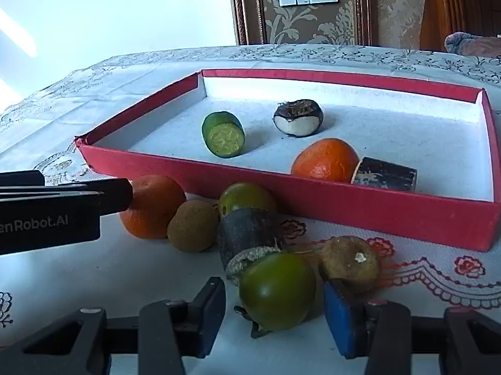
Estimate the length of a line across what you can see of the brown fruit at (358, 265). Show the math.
True span: about 3.2 cm
Opposite edges: (321, 246), (380, 277)
Span in pixels = sqrt((380 - 321)^2 + (277 - 246)^2) = 67 px
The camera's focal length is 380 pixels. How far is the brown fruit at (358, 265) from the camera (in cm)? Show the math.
Depth = focal length * true span / span in pixels = 380 * 3.2 / 67 = 18.1 cm
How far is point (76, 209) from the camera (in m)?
0.136
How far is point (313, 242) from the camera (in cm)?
21.0
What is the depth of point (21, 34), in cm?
80.9
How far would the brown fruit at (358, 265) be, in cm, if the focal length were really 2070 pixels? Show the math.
Depth = focal length * true span / span in pixels = 2070 * 3.2 / 67 = 98.9 cm
